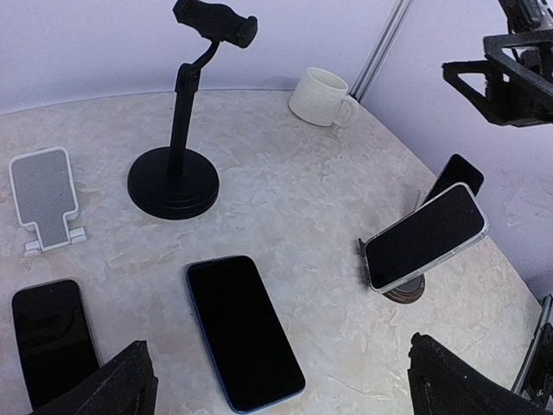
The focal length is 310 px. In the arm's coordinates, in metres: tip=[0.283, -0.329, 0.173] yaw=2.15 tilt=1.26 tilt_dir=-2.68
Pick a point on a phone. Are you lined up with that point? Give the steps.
Phone: pixel (425, 236)
Spot straight below the gripper: (213, 411)
Offset right in the image ≈ 0.196 m
Offset up in the image ≈ 0.160 m
Image right, in the arm's axes = (cos(yaw), sin(yaw)) = (cos(2.15), sin(2.15)) = (-0.547, 0.837)
Image up, in the arm's axes = (-sin(yaw), cos(yaw)) = (-0.837, -0.547)
Move = offset right × image right + offset up × image up = 0.196 × (-0.547, 0.837) + 0.160 × (-0.837, -0.547) = (-0.241, 0.077) m
Target = tip + move = (0.283, -0.329) + (-0.241, 0.077) = (0.042, -0.252) m
Length of the move = √((-0.241)² + 0.077²) = 0.253 m
Lined up (within 0.02 m)? 0.253 ≥ 0.02, so no
